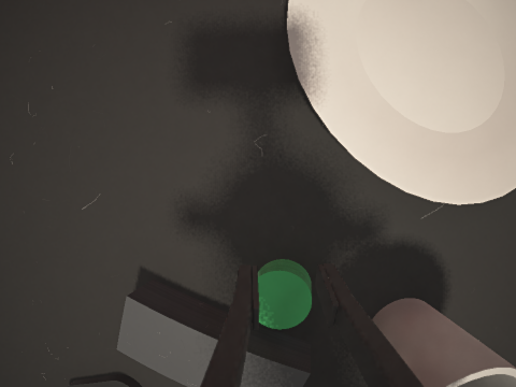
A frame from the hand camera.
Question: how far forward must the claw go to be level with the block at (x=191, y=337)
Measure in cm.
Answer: 1.2 cm.

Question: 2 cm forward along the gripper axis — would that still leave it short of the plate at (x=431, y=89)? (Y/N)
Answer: Y.

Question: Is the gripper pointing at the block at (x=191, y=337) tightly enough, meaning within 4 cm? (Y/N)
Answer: N.

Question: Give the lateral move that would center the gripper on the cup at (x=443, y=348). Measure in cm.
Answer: Right: 6.2 cm.

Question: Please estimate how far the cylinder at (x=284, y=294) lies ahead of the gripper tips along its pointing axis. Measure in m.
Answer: 0.021 m.

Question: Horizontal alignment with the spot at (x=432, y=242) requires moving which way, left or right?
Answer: Right.

